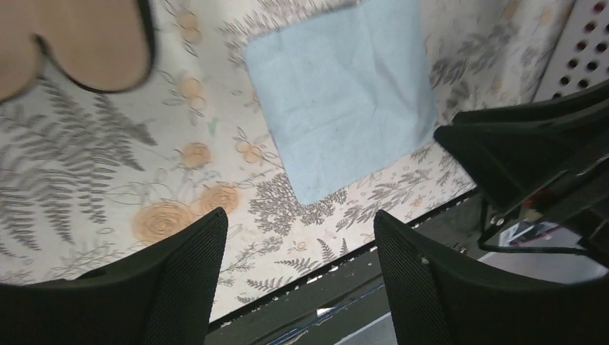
Along where the gripper points, the separation between its tips and the white perforated basket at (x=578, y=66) is 16.8 cm.
From the hand's current position, the light blue cloth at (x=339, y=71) is to the right.
The left/right displacement of the white perforated basket relative to the tool tip is 24.4 cm to the right.
